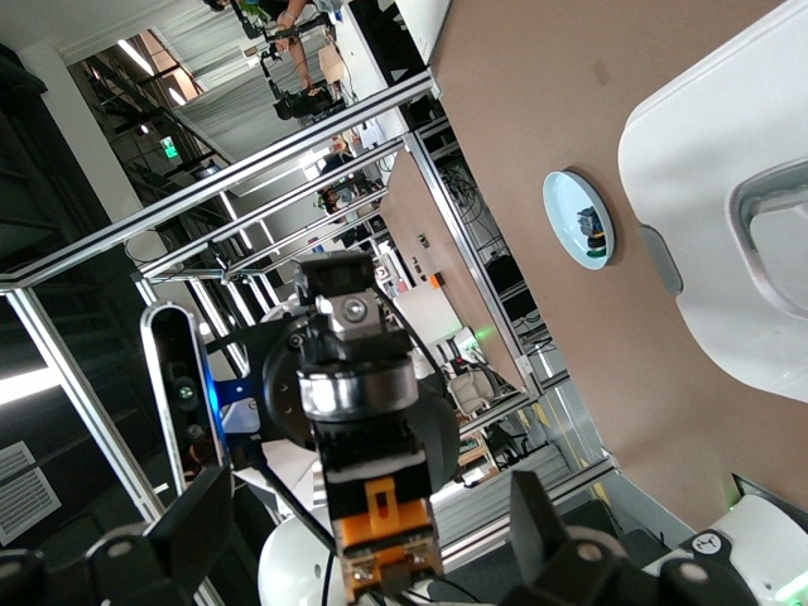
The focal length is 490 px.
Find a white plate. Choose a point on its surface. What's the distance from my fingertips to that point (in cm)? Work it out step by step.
Where the fingertips would meet: at (374, 482), depth ≈ 16.4 cm
White plate: at (568, 192), depth ≈ 80.3 cm
Ahead = object depth − fingertip depth = 80.3 − 16.4 = 63.9 cm
Right of the fingertips ≈ 27.7 cm
Down from the fingertips ≈ -24.5 cm
Total distance = √(ahead² + right² + down²) = √(63.9² + 27.7² + (-24.5)²) = 73.8 cm
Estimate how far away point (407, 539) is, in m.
0.199
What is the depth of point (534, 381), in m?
2.025
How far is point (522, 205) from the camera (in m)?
1.071
